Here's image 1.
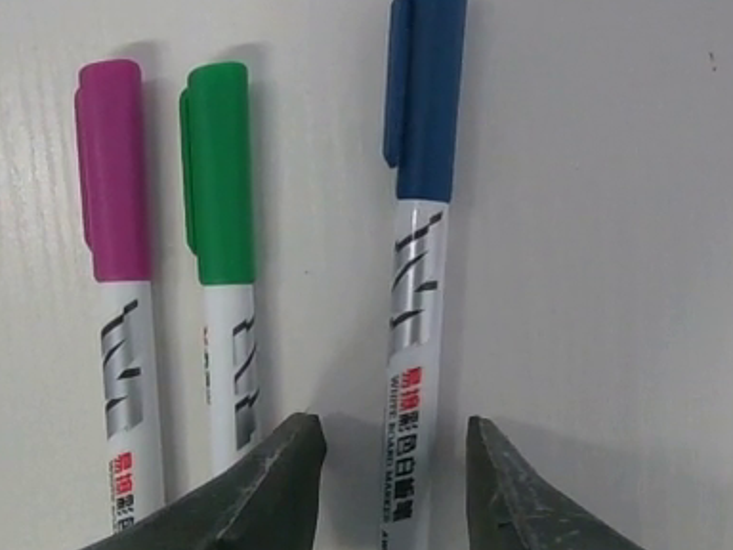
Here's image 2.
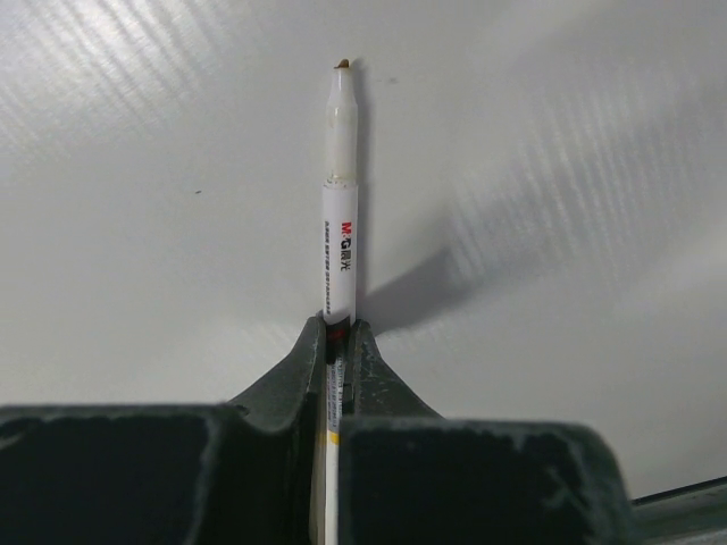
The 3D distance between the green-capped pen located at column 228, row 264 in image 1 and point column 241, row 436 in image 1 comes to 1.3 inches.
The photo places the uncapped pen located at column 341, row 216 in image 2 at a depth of 4.8 inches.
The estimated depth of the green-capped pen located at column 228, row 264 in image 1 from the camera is 5.9 inches.
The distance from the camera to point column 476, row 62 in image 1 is 6.0 inches.
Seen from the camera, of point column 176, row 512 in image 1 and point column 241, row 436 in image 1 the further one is point column 241, row 436 in image 1.
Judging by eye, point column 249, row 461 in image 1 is 4.6 inches from the camera.
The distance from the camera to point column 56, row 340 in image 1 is 6.4 inches.
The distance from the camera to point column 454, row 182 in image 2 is 4.8 inches.
